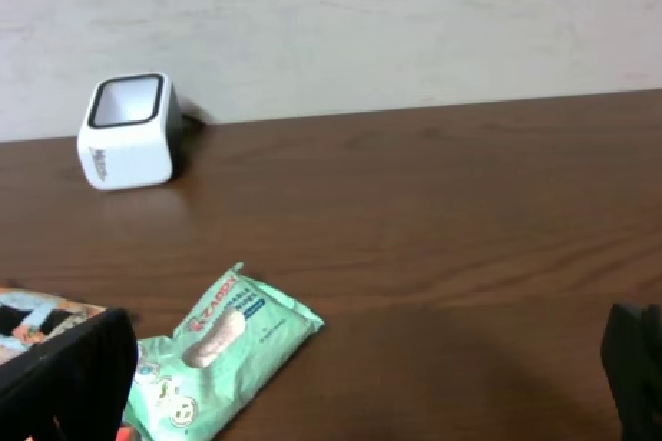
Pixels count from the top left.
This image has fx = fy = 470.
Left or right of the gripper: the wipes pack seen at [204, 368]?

left

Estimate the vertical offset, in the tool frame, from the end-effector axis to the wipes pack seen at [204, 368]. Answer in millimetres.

down: 125 mm

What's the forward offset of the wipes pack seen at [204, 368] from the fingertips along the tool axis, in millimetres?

113 mm

